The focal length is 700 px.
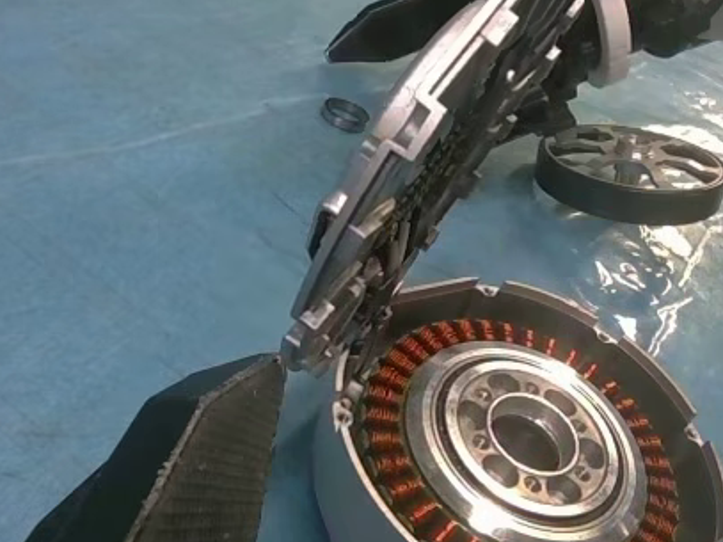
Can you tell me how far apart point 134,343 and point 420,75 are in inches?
4.29

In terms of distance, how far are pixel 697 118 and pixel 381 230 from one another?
0.372 metres

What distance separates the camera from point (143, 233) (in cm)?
20.5

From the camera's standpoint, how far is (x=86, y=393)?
16.1cm

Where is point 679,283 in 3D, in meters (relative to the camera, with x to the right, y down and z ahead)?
(0.126, 0.005, 0.265)

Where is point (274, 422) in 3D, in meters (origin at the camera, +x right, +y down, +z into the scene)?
(-0.012, 0.021, 0.098)

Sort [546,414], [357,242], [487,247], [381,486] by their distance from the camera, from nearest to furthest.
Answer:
[357,242] < [381,486] < [546,414] < [487,247]

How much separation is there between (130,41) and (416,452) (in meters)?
0.217

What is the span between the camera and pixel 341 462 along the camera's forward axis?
0.132 meters

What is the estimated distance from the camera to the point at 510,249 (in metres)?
0.249

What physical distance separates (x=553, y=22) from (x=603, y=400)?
86 millimetres

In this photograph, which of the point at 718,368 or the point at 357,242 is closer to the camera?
the point at 357,242

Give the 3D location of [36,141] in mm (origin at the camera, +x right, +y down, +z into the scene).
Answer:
(-96, -38, 224)

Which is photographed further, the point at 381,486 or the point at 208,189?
the point at 208,189

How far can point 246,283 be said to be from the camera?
0.661 feet

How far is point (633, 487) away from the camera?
14.3cm

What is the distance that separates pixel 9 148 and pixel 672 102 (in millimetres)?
355

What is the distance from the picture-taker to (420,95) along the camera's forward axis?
95 mm

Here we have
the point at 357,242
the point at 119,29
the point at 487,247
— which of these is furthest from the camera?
the point at 119,29

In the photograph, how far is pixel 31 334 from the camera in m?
0.169

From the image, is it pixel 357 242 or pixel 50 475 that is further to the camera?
pixel 50 475

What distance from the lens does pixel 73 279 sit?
0.609 feet
